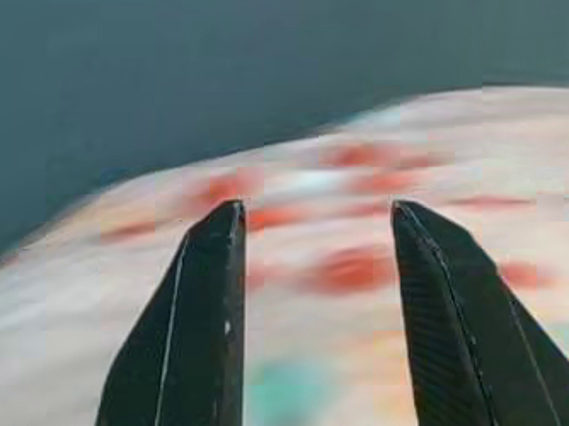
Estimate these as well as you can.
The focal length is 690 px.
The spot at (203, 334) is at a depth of 0.081 meters.
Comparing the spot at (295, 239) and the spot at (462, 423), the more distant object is the spot at (295, 239).
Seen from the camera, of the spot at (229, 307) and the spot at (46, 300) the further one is the spot at (46, 300).
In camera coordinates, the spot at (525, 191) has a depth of 0.305 meters.
